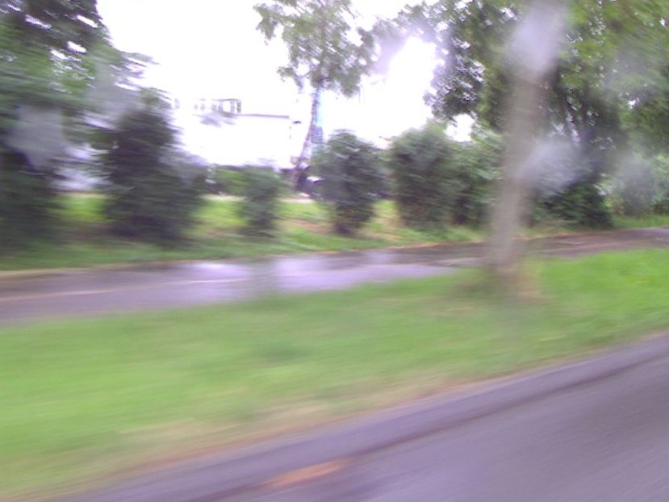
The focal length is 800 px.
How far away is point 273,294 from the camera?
9.34 m

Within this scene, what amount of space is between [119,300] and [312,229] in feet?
30.0

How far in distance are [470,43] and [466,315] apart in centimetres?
2244

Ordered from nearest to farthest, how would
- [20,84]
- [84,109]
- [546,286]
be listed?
1. [546,286]
2. [20,84]
3. [84,109]

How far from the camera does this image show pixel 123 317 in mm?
7900

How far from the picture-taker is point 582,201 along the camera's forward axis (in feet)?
85.7

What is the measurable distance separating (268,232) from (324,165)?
211 cm

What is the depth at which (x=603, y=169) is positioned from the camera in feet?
93.3

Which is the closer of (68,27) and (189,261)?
(189,261)

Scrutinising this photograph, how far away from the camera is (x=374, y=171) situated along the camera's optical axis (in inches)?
725

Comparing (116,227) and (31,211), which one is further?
(116,227)

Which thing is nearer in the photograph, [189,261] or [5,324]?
[5,324]

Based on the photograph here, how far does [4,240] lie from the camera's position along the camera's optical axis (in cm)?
1212

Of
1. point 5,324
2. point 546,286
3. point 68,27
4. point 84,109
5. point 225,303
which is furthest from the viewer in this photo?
point 68,27

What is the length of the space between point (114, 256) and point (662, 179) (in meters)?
27.4

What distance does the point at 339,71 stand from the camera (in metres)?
32.8

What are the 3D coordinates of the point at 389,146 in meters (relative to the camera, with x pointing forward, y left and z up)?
(18.39, -1.23, 2.31)

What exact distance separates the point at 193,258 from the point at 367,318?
589cm

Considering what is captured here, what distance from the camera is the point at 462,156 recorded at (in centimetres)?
2170

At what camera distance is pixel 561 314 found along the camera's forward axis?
29.3ft

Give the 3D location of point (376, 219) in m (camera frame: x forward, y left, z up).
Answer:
(19.89, -1.01, 0.75)

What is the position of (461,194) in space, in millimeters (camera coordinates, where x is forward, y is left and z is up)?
(22285, -3437, 1504)

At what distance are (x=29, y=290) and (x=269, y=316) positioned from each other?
11.4ft
